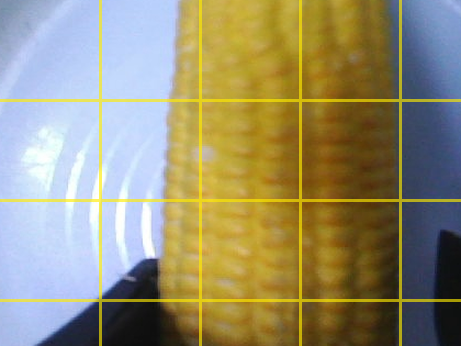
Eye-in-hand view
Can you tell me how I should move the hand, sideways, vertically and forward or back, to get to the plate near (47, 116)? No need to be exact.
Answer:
Left: 7 cm, up: 3 cm, forward: 4 cm.
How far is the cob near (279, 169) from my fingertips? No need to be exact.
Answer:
About 4 cm.
